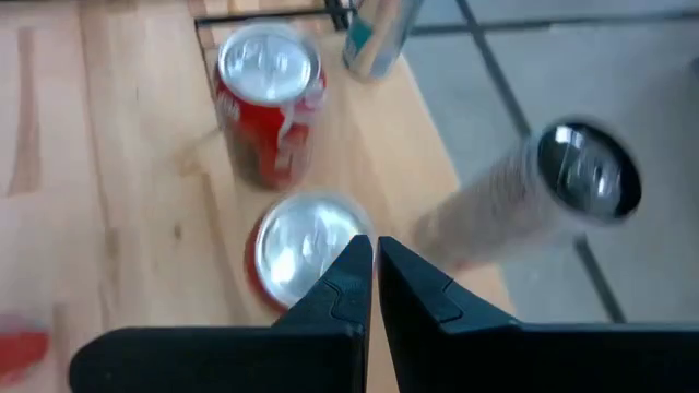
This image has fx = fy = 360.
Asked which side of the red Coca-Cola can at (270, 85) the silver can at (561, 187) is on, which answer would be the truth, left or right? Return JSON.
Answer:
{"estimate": "right"}
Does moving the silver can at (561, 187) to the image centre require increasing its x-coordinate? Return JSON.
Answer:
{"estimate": "no"}
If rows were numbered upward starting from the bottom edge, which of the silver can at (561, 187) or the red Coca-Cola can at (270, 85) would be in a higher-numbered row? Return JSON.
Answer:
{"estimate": "the red Coca-Cola can"}
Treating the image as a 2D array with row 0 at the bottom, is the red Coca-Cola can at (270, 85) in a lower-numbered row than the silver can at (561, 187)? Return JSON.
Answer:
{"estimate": "no"}
